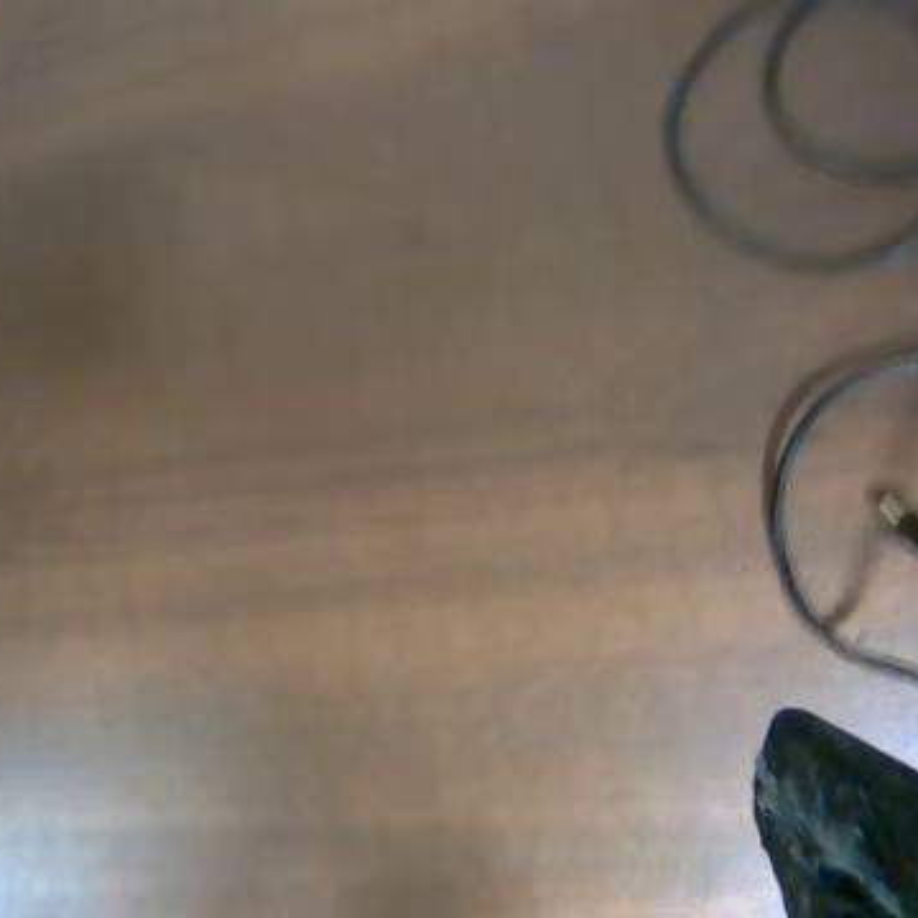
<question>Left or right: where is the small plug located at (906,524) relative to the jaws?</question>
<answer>Right</answer>
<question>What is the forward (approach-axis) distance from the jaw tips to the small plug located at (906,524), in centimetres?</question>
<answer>~29.2 centimetres</answer>
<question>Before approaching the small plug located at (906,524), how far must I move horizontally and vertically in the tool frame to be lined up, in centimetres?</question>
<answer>Right: 27.1 centimetres and down: 13.2 centimetres</answer>
